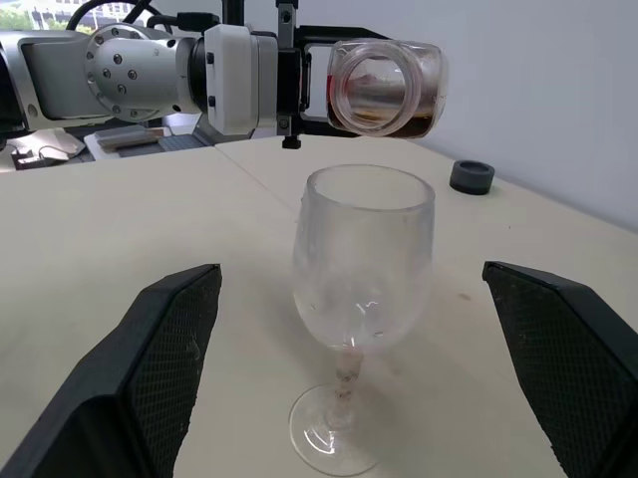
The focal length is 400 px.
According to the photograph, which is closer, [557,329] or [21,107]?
[557,329]

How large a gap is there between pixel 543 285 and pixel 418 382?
245mm

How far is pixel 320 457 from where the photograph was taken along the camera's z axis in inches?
9.67

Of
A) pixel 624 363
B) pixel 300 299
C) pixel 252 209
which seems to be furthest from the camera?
pixel 252 209

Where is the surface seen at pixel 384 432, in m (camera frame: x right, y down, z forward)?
(0.047, 0.131, 0.262)

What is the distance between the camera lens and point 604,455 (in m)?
0.06

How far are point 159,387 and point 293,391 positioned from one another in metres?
0.24

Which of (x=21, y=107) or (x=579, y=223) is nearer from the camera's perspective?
(x=21, y=107)

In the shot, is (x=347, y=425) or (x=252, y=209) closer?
(x=347, y=425)

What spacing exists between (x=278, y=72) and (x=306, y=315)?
0.455ft

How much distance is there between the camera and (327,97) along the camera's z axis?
206mm

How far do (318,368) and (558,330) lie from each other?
0.25 meters

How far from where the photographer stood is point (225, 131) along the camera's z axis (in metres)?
0.23

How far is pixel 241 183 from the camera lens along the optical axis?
2.030ft

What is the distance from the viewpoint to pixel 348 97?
0.661 ft

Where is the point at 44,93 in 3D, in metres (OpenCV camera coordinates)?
(-0.178, -0.096, 0.256)

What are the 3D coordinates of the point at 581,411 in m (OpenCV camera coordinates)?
(0.046, 0.030, 0.067)

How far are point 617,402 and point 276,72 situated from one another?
0.21 m

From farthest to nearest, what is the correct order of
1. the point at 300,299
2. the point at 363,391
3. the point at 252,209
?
the point at 252,209, the point at 363,391, the point at 300,299

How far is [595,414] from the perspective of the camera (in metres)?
0.06

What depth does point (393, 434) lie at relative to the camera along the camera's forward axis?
26.2cm

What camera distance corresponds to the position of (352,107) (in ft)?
0.67
